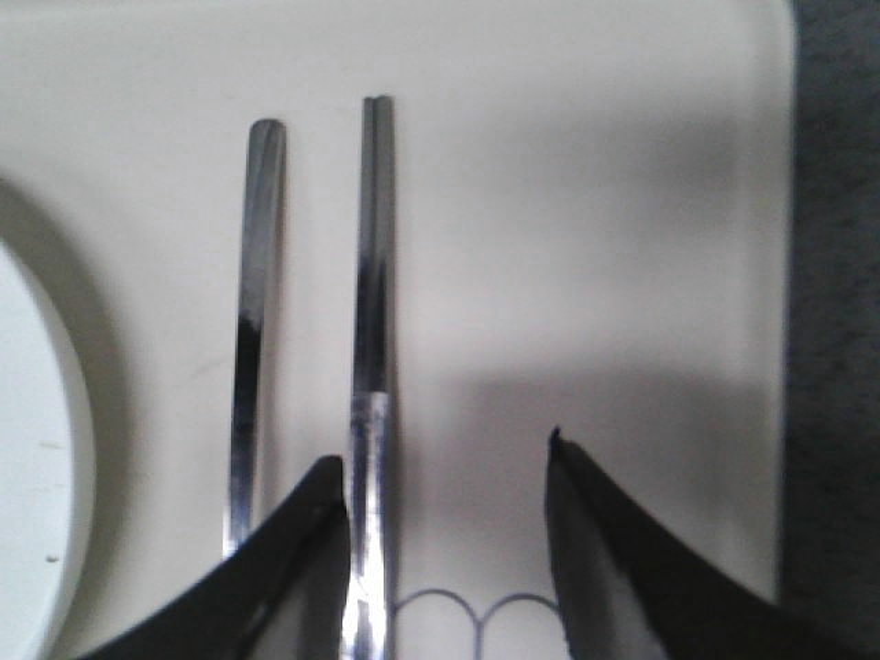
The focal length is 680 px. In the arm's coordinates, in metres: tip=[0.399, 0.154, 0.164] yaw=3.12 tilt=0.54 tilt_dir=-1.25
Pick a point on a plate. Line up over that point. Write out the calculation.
Plate: pixel (44, 409)
Where the gripper would land: (492, 474)
Error right in the picture ≈ -0.119 m
Error up in the picture ≈ 0.018 m
Picture right, in the arm's axes = (cos(yaw), sin(yaw)) = (cos(3.12), sin(3.12)) = (-1.000, 0.022)
Picture up, in the arm's axes = (-sin(yaw), cos(yaw)) = (-0.022, -1.000)
Move = error right × picture right + error up × picture up = -0.119 × (-1.000, 0.022) + 0.018 × (-0.022, -1.000) = (0.119, -0.021) m
Target = tip + move = (0.399, 0.154) + (0.119, -0.021) = (0.518, 0.133) m
Distance to move = √(0.119² + (-0.021)²) = 0.121 m
Already lined up (within 0.02 m)? 0.121 ≥ 0.02, so no
